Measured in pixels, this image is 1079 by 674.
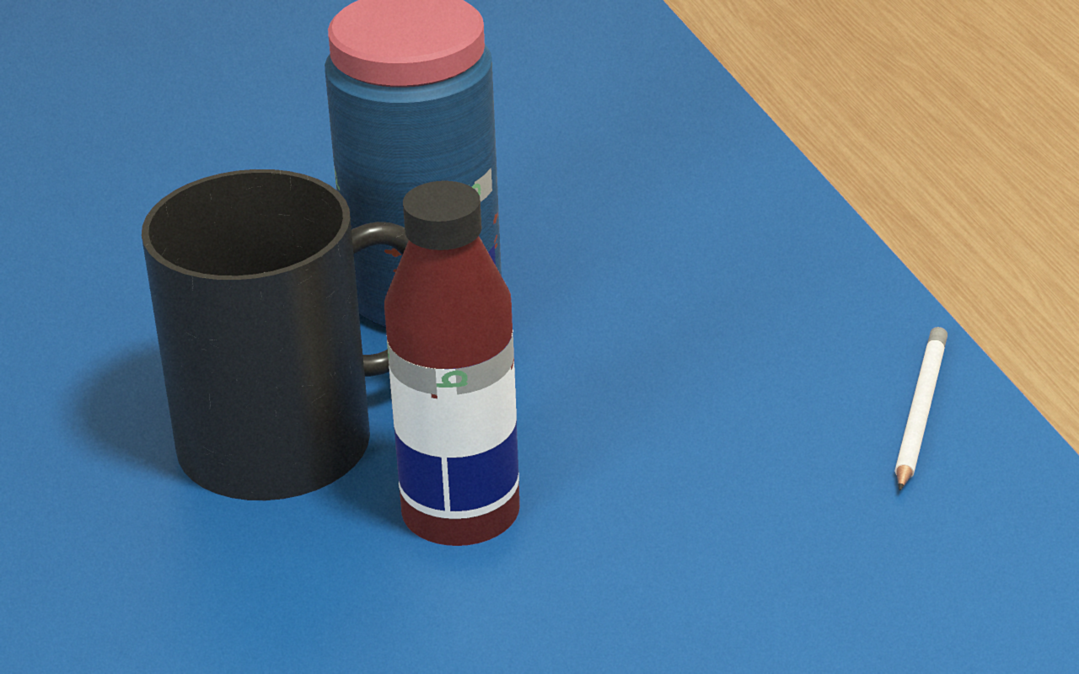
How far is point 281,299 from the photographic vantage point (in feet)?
2.82

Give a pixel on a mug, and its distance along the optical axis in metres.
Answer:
[262, 334], 0.866 metres

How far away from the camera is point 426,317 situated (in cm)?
82.5

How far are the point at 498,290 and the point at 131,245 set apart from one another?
31.7cm

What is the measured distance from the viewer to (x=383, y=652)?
837 millimetres

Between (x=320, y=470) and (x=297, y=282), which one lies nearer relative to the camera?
(x=297, y=282)

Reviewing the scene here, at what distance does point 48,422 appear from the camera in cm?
96.5

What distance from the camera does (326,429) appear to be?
907mm

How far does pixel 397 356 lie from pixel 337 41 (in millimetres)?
175

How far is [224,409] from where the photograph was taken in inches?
35.00

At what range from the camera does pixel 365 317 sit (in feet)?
3.34

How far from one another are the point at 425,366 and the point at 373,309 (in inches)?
7.04

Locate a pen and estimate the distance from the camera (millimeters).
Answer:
(920, 406), 944 millimeters

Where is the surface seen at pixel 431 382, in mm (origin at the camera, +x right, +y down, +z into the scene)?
(-43, 18, 840)

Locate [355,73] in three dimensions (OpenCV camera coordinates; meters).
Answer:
(-0.082, -0.117, 0.940)

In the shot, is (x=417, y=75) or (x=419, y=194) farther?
(x=417, y=75)

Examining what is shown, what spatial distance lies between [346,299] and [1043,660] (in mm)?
318

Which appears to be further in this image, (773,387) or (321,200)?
(773,387)

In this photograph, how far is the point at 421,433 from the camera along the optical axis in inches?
33.76
